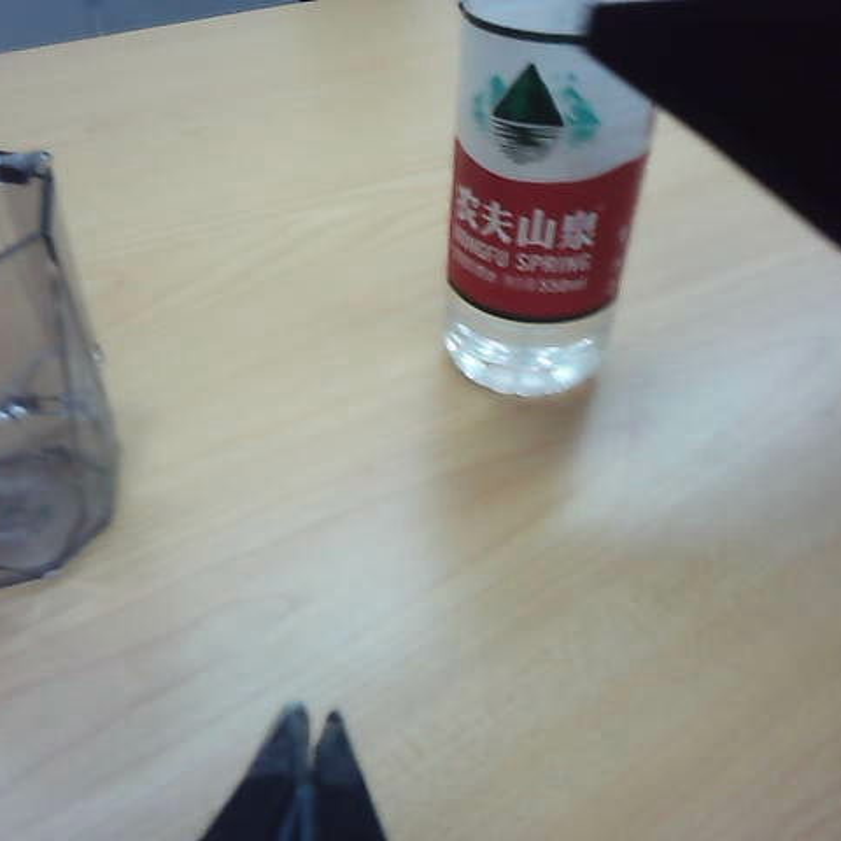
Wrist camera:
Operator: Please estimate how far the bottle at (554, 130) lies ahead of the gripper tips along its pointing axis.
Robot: I'd say 6.9 inches.
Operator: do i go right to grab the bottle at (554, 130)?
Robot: Yes
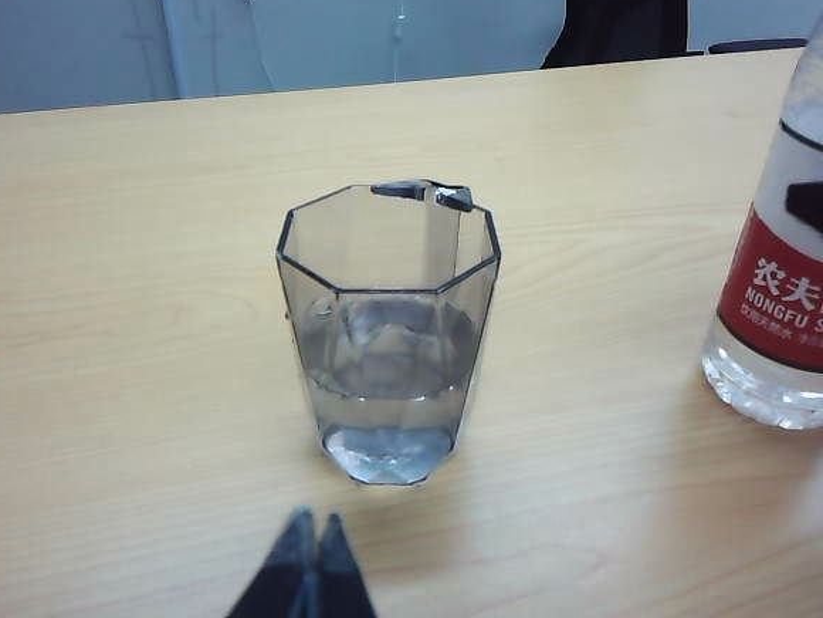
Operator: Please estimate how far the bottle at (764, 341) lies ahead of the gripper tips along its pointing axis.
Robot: I'd say 6.5 inches.
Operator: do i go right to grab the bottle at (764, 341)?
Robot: Yes
